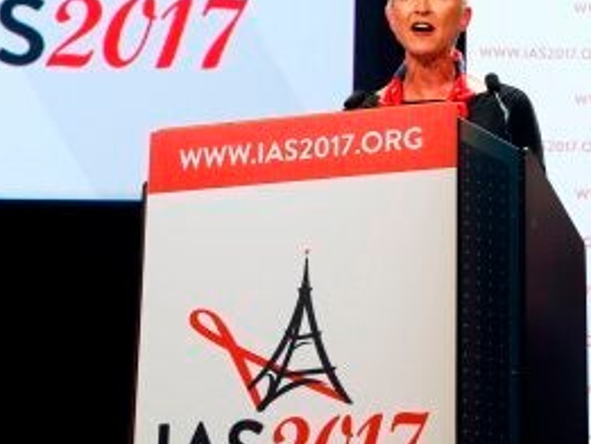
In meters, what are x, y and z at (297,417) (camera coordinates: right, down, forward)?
(0.00, 0.23, 2.08)

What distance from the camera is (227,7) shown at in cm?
460

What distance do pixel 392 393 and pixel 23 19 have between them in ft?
9.17

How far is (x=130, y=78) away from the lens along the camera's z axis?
4572 mm

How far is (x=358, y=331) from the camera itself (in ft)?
6.82

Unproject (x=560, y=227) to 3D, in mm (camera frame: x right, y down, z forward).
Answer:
(380, 8, 2526)

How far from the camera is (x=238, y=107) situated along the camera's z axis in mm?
4534

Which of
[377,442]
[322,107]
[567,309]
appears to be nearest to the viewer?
[377,442]

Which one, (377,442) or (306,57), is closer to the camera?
(377,442)

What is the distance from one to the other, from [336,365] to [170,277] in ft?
0.84

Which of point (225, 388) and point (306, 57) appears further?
point (306, 57)

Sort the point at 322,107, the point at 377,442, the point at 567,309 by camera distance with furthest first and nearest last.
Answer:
the point at 322,107
the point at 567,309
the point at 377,442

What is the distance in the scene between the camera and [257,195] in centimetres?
217

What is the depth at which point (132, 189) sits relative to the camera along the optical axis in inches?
177

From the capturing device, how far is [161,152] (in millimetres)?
2269

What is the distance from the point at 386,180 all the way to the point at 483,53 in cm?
275

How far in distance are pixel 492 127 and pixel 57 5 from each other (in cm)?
181

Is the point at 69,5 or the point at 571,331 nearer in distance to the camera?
the point at 571,331

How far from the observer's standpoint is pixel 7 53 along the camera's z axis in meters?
4.61

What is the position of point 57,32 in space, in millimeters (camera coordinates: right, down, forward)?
(-619, -492, 4609)

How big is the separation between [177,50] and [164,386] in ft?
8.16

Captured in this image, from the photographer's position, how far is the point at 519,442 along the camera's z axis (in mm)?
2061

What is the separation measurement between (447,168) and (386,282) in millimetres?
151
